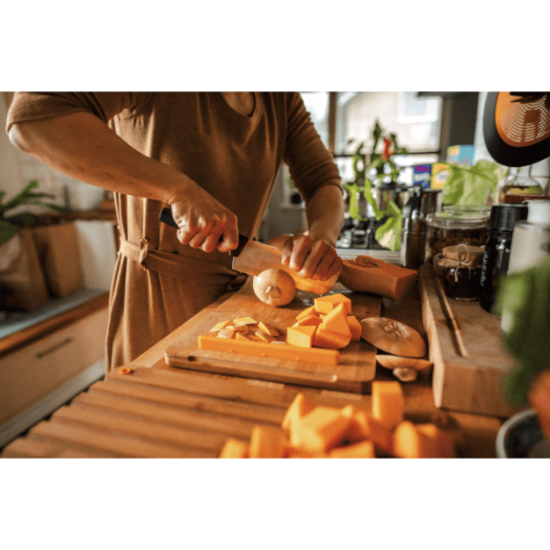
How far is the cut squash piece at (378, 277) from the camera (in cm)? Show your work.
Edges: (341, 267), (413, 286)
Physical size ≈ 21.2 cm
Apparent size = √((413 - 341)² + (286 - 267)²) = 74 px
Focal length ≈ 360 px
Depth = focal length × physical size / apparent size = 360 × 21.2 / 74 = 103.1 cm
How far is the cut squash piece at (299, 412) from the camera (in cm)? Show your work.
Edges: (307, 398), (282, 428)
Physical size ≈ 5.1 cm
Apparent size = √((307 - 282)² + (428 - 398)²) = 39 px
Depth = focal length × physical size / apparent size = 360 × 5.1 / 39 = 47.1 cm
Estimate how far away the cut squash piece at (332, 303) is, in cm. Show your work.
Edges: (314, 305), (351, 303)
Physical size ≈ 8.3 cm
Apparent size = √((351 - 314)² + (305 - 303)²) = 37 px
Depth = focal length × physical size / apparent size = 360 × 8.3 / 37 = 80.8 cm
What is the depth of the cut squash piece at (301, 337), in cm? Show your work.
Edges: (286, 336), (314, 336)
Physical size ≈ 5.4 cm
Apparent size = 314 - 286 = 28 px
Depth = focal length × physical size / apparent size = 360 × 5.4 / 28 = 69.4 cm
